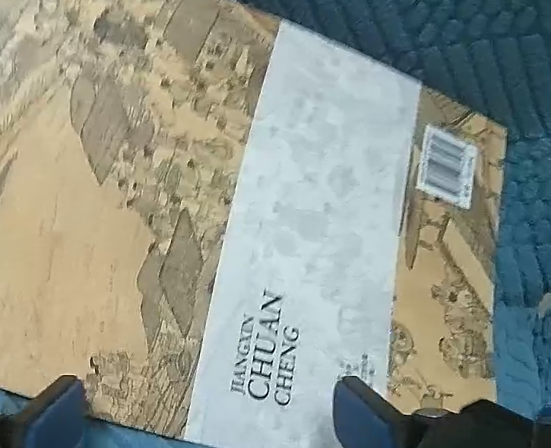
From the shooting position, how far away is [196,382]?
196mm

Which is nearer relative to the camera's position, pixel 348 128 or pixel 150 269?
pixel 150 269

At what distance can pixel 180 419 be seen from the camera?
188 mm

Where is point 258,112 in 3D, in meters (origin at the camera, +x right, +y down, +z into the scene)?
(-0.007, -0.047, 0.242)

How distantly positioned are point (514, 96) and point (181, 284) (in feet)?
0.561

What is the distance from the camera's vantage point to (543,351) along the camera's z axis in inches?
11.85

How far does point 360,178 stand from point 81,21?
138 millimetres

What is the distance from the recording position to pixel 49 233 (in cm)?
19.7

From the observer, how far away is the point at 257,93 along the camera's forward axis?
0.802ft

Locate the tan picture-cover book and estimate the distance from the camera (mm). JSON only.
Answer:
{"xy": [80, 226], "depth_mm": 202}

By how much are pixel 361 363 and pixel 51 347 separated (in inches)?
4.64

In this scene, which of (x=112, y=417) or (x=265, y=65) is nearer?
(x=112, y=417)

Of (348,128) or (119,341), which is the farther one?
(348,128)

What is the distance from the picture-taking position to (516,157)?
26.6 centimetres

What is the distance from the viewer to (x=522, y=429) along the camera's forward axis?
9.5 cm

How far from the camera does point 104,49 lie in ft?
0.759

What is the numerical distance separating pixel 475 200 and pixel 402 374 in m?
0.093

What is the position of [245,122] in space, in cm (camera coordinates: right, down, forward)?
(-1.2, -4.2, 24.0)
